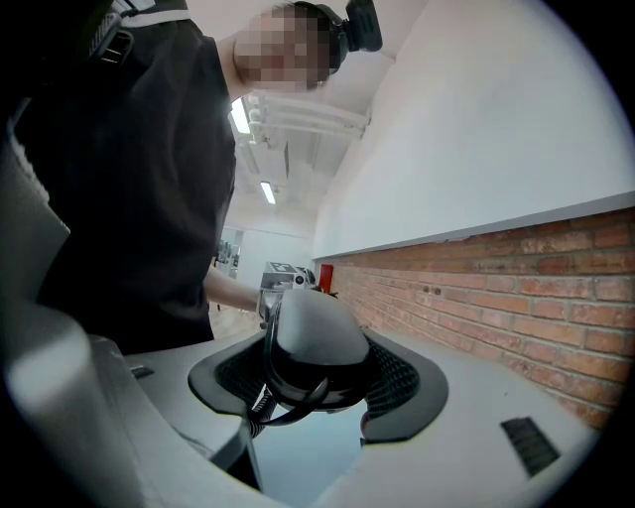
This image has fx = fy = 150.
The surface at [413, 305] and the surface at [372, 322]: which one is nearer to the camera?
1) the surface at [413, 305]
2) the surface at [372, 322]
1

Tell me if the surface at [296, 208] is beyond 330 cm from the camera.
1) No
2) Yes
2

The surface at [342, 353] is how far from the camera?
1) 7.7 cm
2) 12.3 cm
1

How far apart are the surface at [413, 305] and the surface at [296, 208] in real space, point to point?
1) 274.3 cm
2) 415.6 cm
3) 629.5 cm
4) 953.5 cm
2

